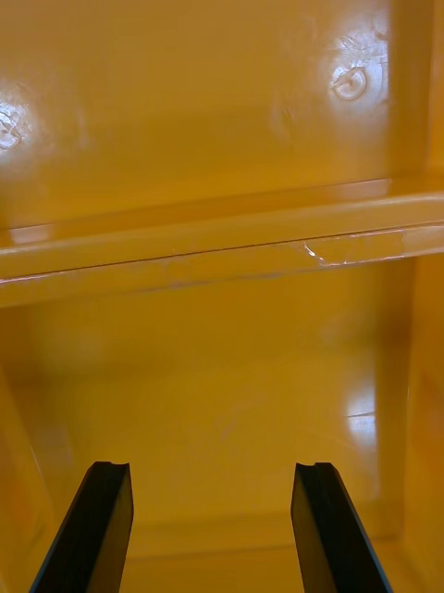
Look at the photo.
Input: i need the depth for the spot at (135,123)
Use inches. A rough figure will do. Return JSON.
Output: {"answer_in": 9}
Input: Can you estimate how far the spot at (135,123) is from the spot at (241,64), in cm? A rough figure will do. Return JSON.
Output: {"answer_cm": 7}
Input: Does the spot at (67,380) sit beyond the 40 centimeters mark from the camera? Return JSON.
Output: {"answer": false}
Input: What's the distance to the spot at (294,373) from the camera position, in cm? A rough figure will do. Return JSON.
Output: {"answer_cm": 27}
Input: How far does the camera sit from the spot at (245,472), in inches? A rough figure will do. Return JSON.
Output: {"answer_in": 12}
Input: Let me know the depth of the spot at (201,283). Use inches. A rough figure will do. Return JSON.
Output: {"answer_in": 7}
